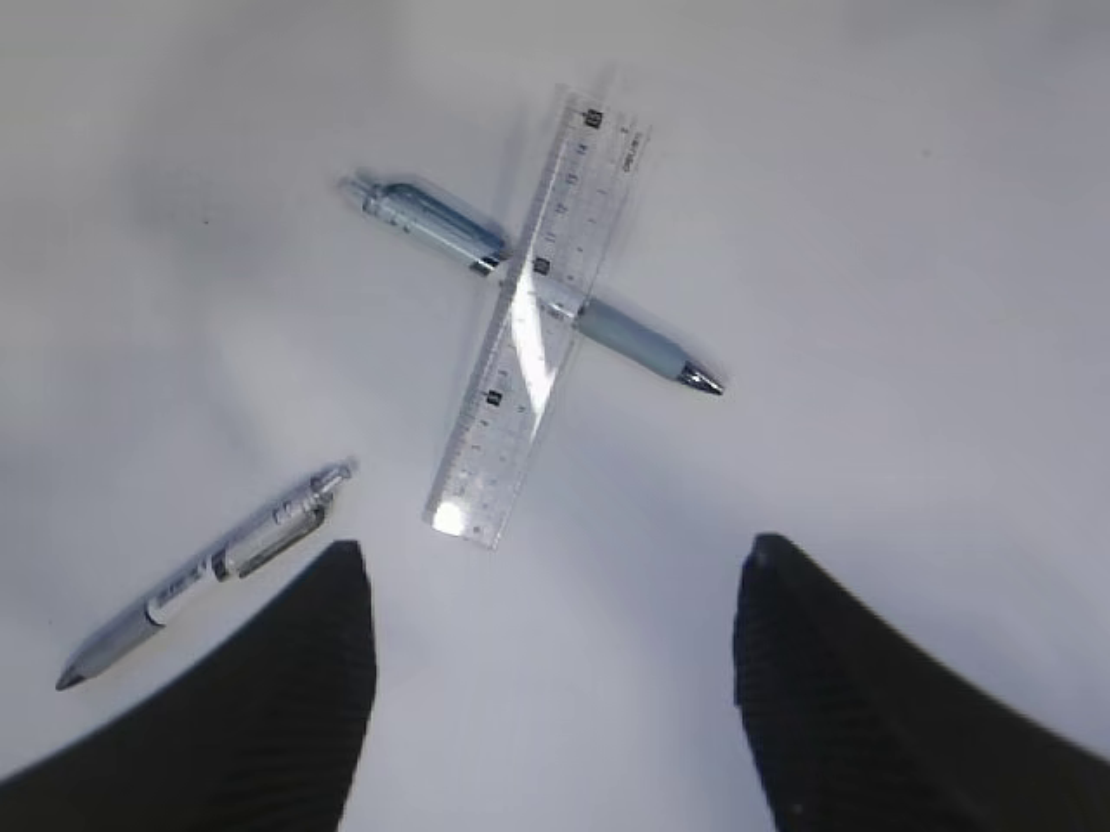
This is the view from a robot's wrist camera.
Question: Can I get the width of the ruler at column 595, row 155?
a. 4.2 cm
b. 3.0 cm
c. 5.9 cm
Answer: b

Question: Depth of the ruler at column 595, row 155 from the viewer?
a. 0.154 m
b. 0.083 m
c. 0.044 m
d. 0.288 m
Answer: d

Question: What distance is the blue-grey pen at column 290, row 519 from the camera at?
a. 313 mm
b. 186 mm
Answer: a

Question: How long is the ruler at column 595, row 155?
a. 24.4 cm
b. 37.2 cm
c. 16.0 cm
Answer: c

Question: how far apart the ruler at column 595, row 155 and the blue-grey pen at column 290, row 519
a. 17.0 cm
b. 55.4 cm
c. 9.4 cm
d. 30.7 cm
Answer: a

